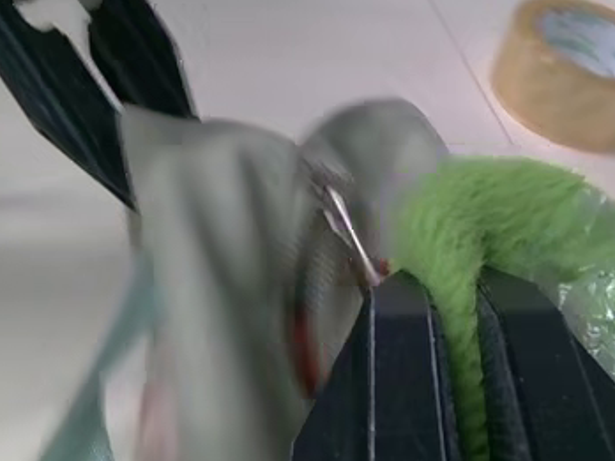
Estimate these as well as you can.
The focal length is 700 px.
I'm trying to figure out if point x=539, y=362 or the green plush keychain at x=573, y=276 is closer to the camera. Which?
Point x=539, y=362, I think.
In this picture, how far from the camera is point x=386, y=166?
Somewhere near 12.4 cm.
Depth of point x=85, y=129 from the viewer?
Maybe 14.9 cm.
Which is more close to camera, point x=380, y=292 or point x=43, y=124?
Point x=380, y=292 is closer.
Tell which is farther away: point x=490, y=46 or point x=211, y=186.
Looks like point x=490, y=46.
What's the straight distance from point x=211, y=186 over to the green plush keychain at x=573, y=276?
It's about 5.9 cm.
